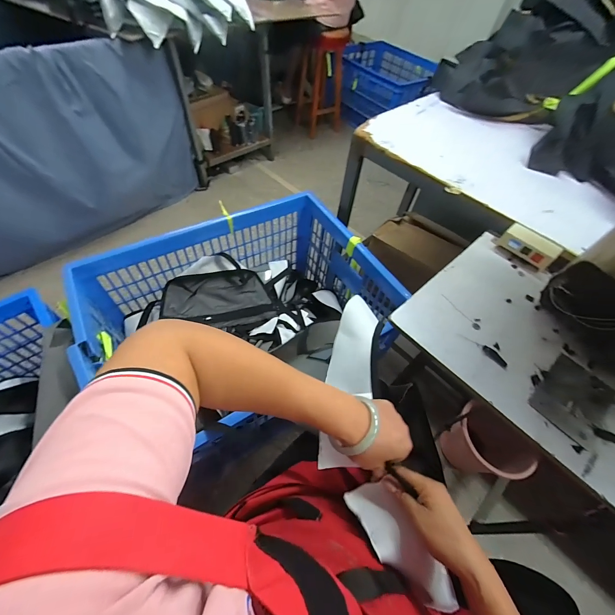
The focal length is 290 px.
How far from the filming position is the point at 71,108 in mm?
1154

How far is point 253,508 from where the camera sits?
444 mm

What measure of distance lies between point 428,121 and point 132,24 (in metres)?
1.211

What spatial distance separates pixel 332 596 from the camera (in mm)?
246

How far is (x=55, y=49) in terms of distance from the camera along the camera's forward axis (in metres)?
1.040

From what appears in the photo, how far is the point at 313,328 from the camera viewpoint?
73.9cm

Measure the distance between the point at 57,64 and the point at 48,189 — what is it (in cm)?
47.7

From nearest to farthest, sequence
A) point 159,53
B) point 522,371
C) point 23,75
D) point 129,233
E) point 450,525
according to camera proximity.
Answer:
point 450,525 < point 522,371 < point 23,75 < point 159,53 < point 129,233

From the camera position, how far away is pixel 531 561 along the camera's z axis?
0.921 meters

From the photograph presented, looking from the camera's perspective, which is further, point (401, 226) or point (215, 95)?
point (215, 95)

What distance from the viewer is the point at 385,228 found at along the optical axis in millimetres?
1233

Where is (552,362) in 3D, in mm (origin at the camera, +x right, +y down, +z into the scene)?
(430, 96, 507)

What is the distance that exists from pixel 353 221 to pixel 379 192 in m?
0.236

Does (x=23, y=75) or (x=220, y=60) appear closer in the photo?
(x=23, y=75)

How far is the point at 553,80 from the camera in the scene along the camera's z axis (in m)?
0.831

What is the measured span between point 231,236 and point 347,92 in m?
2.015

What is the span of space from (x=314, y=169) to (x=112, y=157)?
3.851ft

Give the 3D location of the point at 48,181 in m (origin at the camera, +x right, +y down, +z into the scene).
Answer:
(-1.109, -0.541, 1.237)

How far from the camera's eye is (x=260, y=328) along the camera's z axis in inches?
39.97

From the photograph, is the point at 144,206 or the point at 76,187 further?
the point at 144,206

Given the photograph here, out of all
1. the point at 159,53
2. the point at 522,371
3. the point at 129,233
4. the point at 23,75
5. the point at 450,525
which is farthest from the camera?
the point at 129,233

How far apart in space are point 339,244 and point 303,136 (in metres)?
1.638

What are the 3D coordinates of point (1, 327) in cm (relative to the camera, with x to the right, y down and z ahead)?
(-89.8, 5.9, 84.6)
